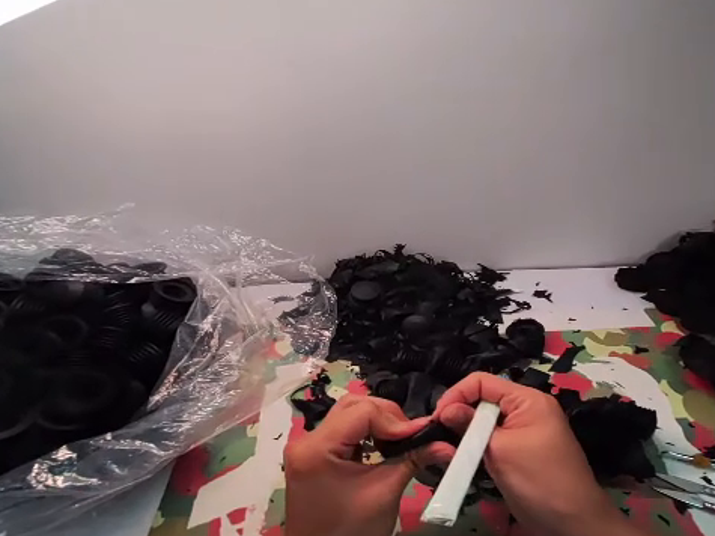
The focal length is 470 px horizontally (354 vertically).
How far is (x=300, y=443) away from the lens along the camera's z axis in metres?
0.258

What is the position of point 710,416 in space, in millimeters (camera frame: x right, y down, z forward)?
(306, 171, 367)

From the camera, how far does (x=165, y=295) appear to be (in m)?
0.433

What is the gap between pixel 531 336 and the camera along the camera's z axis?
0.439 meters

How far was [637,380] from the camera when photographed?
0.410m

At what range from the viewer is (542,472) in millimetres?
231

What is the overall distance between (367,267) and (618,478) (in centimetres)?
34.4

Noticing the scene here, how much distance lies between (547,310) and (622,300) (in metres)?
0.093

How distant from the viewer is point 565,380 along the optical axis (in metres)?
0.422

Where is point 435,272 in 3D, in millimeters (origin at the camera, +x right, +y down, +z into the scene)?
(91, 8, 524)

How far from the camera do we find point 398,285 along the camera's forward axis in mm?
502

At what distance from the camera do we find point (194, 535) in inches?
13.40

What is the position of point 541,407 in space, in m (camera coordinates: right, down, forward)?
(0.107, 0.107, 0.257)

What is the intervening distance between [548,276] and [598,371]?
0.593 feet

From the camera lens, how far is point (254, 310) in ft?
1.516

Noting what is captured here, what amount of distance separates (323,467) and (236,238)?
0.290 meters
